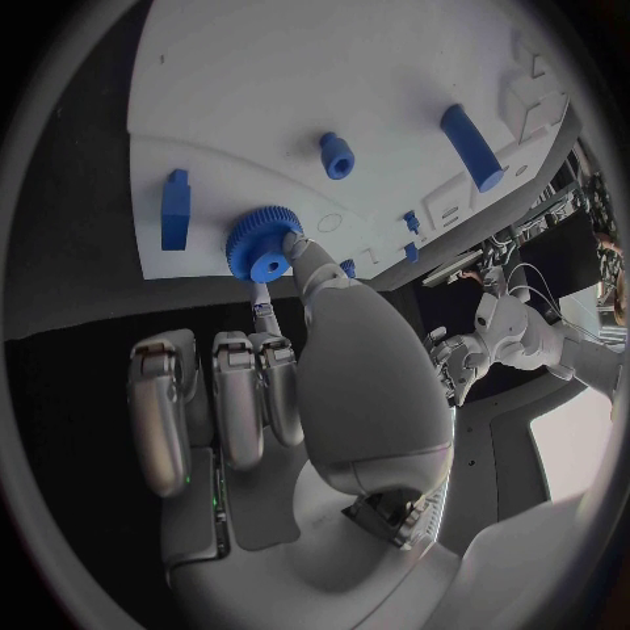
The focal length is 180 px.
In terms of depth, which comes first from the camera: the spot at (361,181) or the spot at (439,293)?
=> the spot at (361,181)
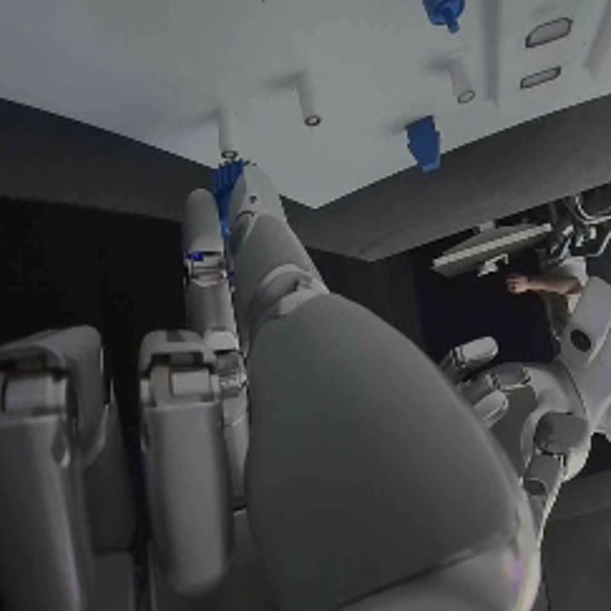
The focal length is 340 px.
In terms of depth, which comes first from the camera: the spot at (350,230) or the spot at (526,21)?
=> the spot at (526,21)
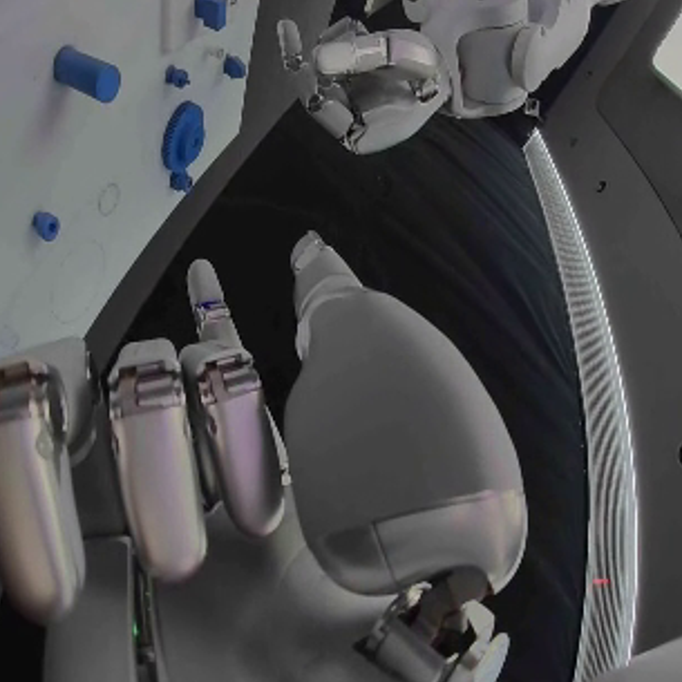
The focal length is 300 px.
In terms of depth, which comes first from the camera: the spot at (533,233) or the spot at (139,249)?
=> the spot at (139,249)
